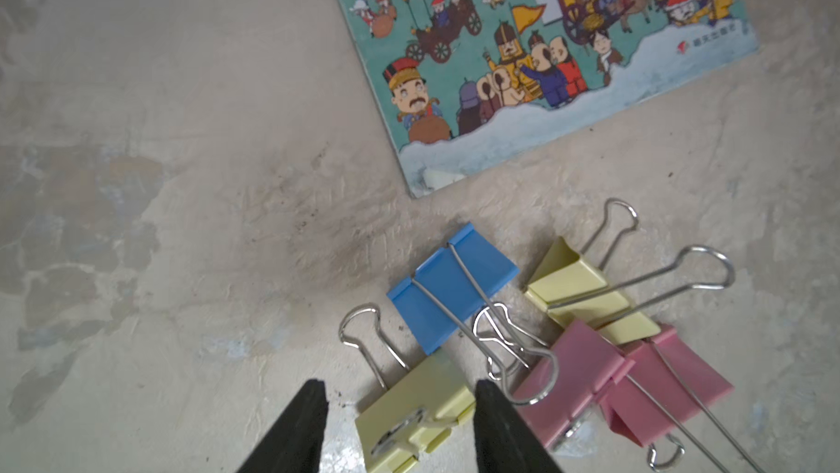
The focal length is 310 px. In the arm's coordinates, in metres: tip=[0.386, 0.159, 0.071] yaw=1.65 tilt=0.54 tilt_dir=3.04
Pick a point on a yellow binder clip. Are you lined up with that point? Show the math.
Yellow binder clip: pixel (414, 422)
Where the gripper would land: (390, 344)
Gap right in the image: about 0.009 m
Gap up in the image: about -0.024 m
Image right, in the arm's axes = (cos(yaw), sin(yaw)) = (cos(1.65), sin(1.65)) = (-0.079, 0.997)
Image up, in the arm's axes = (-sin(yaw), cos(yaw)) = (-0.997, -0.079)
Move = gap right * image right + gap up * image up = 0.009 * (-0.079, 0.997) + (-0.024) * (-0.997, -0.079) = (0.023, 0.011) m
Target = tip + move = (0.386, 0.159) + (0.023, 0.011) = (0.409, 0.170) m
Distance to move = sqrt(0.023^2 + 0.011^2) = 0.025 m
Lined up (within 0.02 m)? 0.025 >= 0.02, so no
